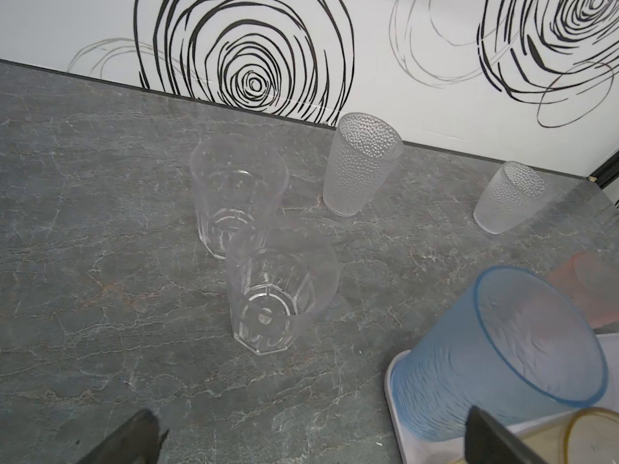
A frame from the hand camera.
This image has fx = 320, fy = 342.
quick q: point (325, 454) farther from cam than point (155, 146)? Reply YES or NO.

NO

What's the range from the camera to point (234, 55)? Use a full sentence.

The distance from the camera to point (234, 55) is 475 mm.

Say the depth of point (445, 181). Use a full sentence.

The distance from the camera to point (445, 181) is 518 mm.

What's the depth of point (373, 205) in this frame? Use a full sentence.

Point (373, 205) has a depth from the camera of 435 mm.

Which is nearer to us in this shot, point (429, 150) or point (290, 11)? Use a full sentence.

Between point (290, 11) and point (429, 150), the nearer to the camera turns out to be point (290, 11).

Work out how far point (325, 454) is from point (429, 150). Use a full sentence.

The segment joining point (325, 454) and point (429, 150) has a length of 480 mm.

